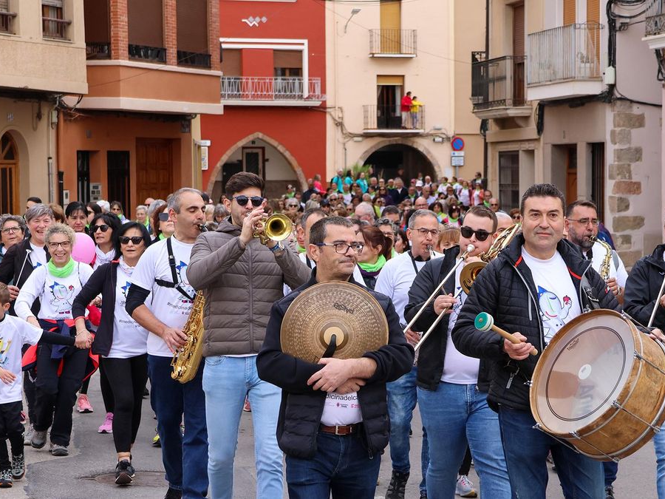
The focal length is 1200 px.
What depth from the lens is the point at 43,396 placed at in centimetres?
977

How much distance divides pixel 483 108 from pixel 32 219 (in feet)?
68.3

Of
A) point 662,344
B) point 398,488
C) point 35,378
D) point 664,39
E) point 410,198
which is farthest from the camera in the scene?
point 410,198

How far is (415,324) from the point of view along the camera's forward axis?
714cm

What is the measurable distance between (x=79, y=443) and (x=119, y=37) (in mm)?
19765

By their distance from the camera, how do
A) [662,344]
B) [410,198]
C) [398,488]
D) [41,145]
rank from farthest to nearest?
1. [410,198]
2. [41,145]
3. [398,488]
4. [662,344]

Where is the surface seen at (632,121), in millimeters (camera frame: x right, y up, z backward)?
(6104, 2599, -24242)

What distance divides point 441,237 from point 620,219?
1619 cm

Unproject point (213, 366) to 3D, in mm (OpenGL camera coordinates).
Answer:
(-673, -663, -6855)

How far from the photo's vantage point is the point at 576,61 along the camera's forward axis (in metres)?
24.6

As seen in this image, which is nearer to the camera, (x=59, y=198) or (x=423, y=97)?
(x=59, y=198)

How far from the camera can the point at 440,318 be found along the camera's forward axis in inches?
273

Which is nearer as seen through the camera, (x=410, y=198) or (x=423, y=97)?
(x=410, y=198)

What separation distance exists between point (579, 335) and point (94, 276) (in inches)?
197

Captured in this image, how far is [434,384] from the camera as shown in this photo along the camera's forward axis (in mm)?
6863

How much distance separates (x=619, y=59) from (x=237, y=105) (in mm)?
25521

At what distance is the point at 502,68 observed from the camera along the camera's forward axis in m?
29.5

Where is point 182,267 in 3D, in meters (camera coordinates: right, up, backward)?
(-0.96, -0.12, -7.72)

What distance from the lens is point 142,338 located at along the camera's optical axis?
898 cm

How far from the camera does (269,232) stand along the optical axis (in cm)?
642

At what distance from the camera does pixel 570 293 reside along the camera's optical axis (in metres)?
5.66

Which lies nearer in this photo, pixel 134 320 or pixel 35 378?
pixel 134 320

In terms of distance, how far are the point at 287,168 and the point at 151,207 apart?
1335 inches
